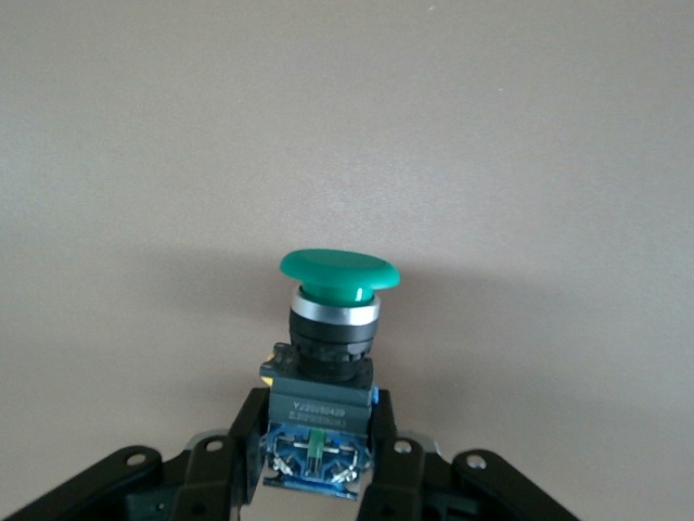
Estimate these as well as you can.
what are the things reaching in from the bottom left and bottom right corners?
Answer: black gripper fingers
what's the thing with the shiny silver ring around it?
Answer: it's a push button switch, the kind used on control panels.
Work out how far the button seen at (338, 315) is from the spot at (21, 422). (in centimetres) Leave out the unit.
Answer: 21
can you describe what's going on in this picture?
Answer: a robot gripper is holding a push button switch with a green mushroom-shaped top, a silver collar and a dark body with a see-through blue part at the bottom. behind it is a plain, light greyish surface with soft shadows on it. nothing else is around.
